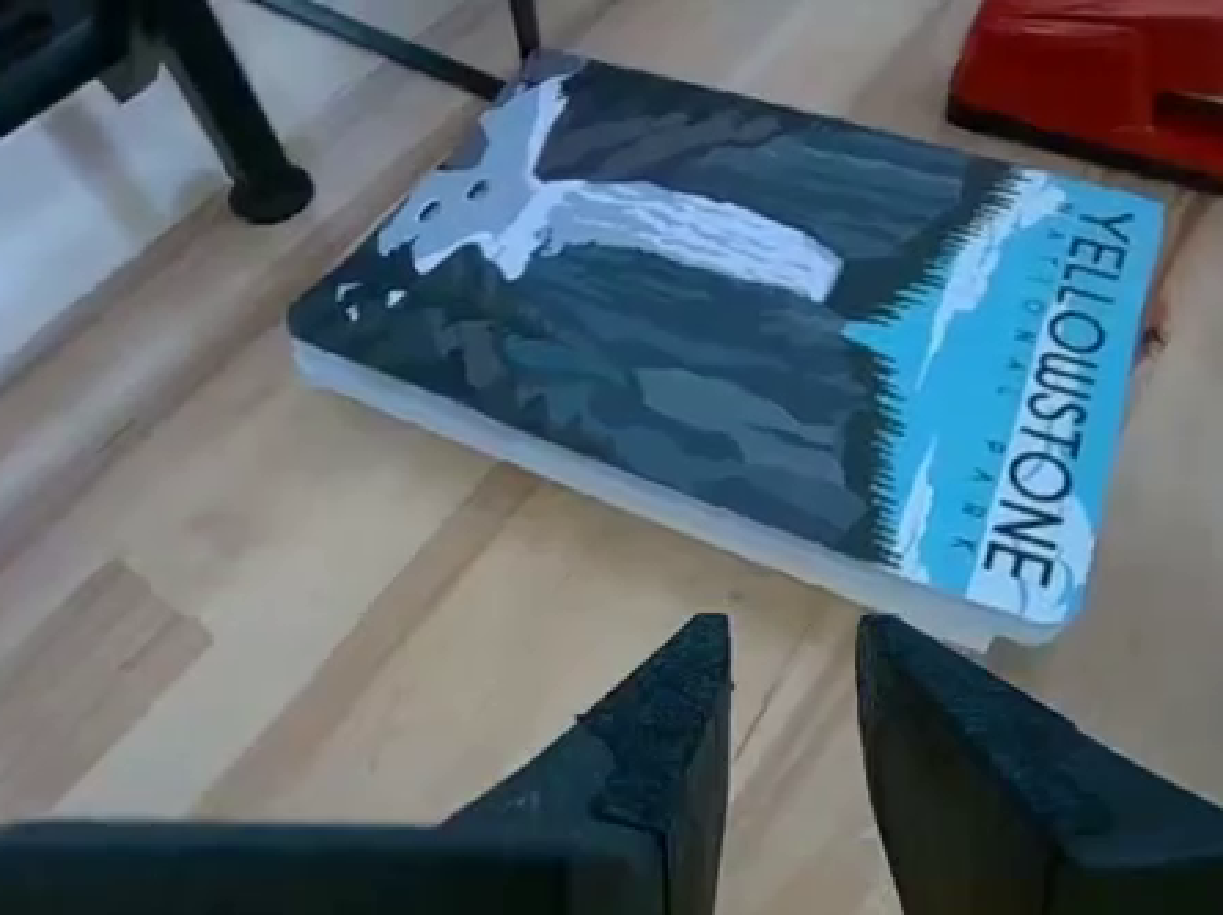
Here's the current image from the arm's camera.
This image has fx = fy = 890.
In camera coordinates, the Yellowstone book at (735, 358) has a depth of 23.8 centimeters.
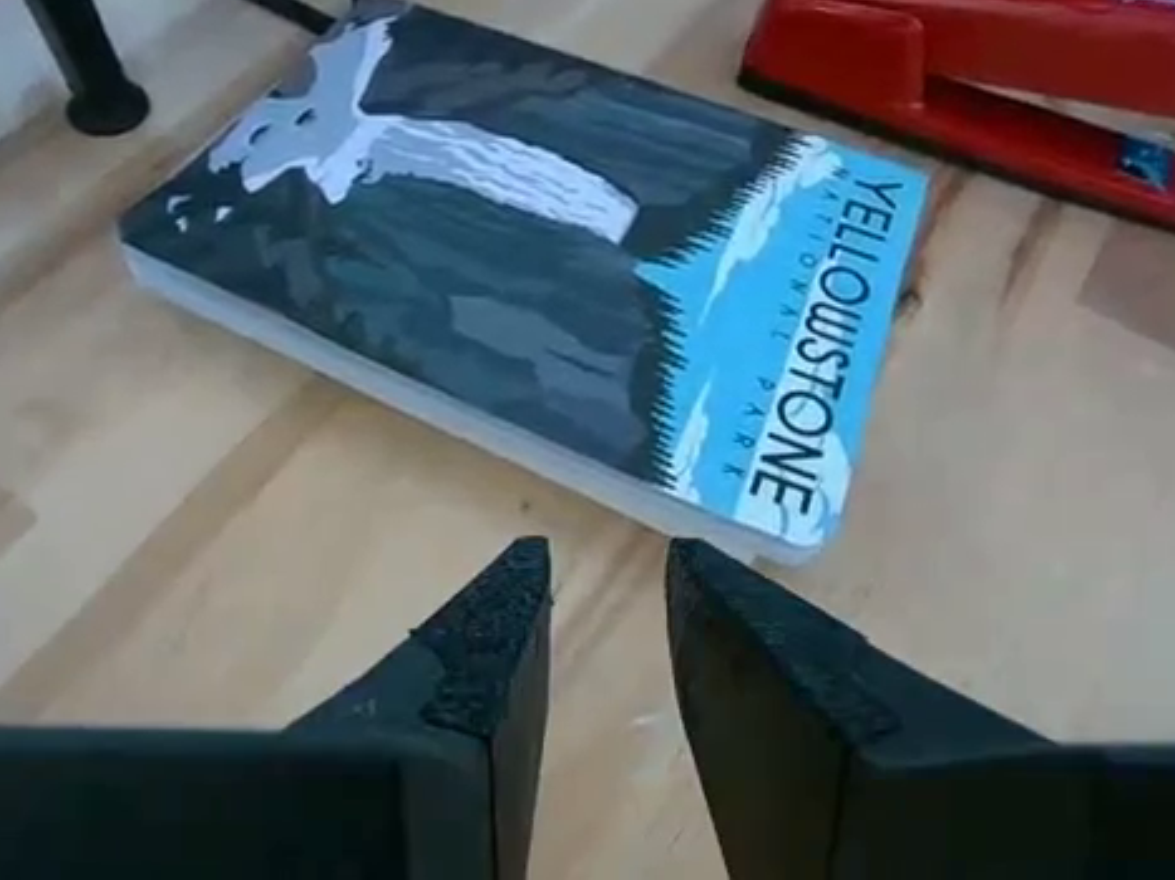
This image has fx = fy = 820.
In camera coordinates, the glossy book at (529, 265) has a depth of 24.2 centimeters.
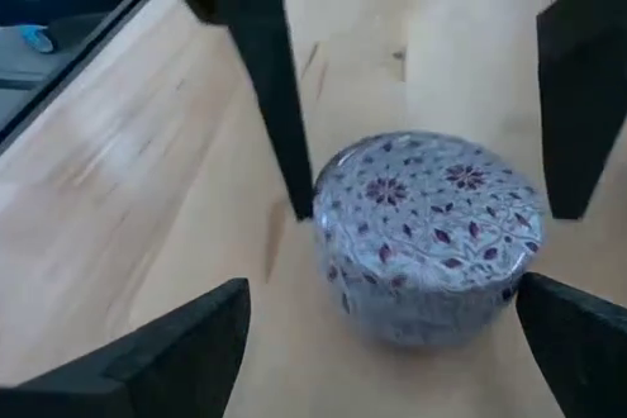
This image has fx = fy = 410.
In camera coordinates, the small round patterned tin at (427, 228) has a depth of 9.9 centimeters.
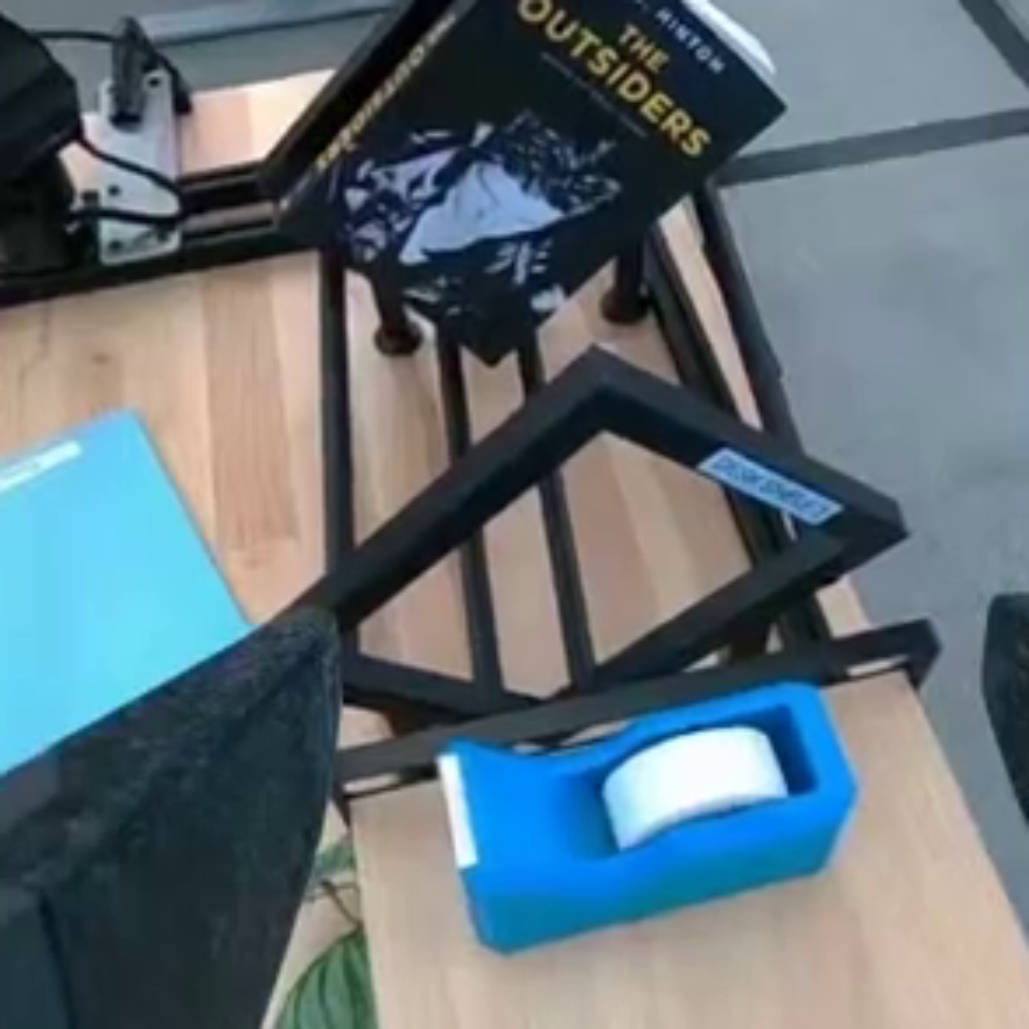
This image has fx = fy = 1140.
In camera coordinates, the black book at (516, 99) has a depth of 51.5 centimeters.
